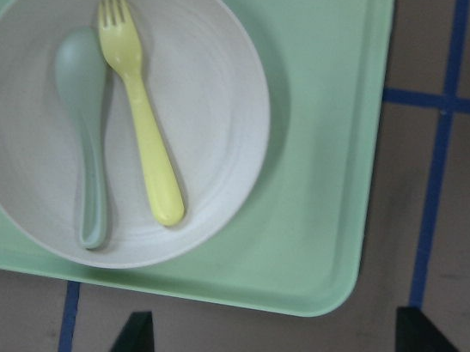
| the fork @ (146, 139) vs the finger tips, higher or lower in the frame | higher |
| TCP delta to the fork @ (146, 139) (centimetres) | left by 7.8 / up by 7.0 / forward by 11.6 |
